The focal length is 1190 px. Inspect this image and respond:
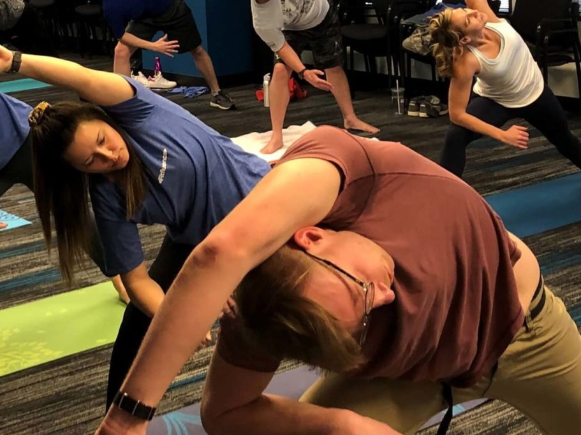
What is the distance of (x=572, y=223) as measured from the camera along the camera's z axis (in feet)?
16.7

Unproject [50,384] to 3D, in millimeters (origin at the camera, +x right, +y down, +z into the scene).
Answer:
(-745, 519, 3686)

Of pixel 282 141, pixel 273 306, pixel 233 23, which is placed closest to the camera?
pixel 273 306

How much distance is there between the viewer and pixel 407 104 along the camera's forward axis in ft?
26.3

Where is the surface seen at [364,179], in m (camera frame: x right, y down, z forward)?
(0.10, -0.05, 1.57)

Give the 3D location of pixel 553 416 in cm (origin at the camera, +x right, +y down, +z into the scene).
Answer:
(44, 33, 201)

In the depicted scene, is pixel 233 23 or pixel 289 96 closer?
pixel 289 96

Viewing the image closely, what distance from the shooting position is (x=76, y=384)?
12.1ft

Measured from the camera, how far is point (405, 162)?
1.65 metres

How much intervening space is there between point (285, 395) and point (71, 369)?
0.79 metres

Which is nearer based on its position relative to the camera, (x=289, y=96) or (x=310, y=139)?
(x=310, y=139)

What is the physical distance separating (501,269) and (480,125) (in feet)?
10.6

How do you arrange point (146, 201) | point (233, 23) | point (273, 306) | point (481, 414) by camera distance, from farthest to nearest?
1. point (233, 23)
2. point (481, 414)
3. point (146, 201)
4. point (273, 306)

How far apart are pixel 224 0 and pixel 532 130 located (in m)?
3.04

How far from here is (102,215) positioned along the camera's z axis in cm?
269

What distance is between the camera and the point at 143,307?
2717 millimetres

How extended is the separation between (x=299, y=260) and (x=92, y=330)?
282 cm

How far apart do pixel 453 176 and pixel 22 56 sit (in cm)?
155

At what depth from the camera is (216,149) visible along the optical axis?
2.76 meters

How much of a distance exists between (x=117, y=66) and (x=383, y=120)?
1.97 m

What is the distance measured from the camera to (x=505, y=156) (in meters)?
6.46

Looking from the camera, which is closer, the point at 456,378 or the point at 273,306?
the point at 273,306

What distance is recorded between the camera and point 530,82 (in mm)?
5078
